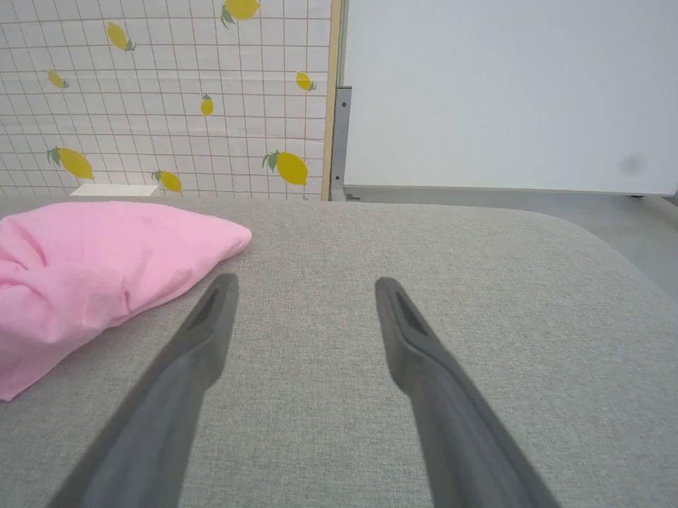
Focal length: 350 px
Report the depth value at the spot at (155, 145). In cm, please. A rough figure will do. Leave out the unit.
85

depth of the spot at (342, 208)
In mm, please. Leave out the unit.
435

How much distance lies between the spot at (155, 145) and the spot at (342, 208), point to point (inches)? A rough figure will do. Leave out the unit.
26

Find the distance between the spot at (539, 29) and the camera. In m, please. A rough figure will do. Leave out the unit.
0.94

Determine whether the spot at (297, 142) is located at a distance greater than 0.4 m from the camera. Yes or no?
yes

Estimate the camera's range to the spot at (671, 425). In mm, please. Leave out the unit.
232

